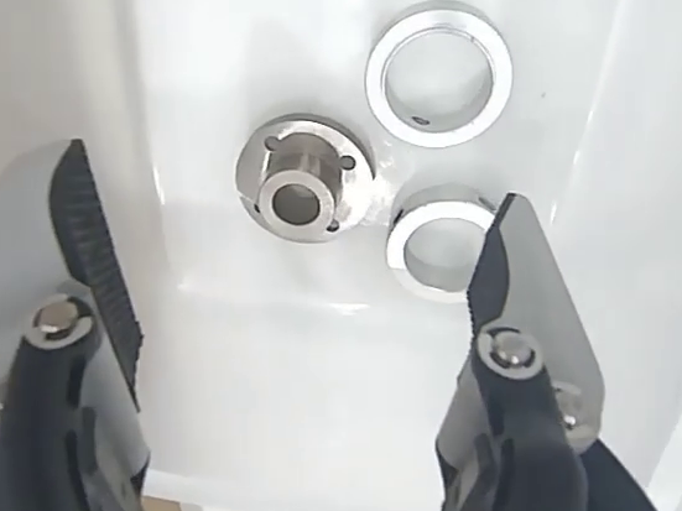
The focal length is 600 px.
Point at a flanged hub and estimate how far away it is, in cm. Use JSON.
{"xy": [308, 173], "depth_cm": 21.8}
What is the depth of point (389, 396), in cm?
29.8
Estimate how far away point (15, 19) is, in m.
0.168
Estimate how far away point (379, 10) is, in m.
0.206
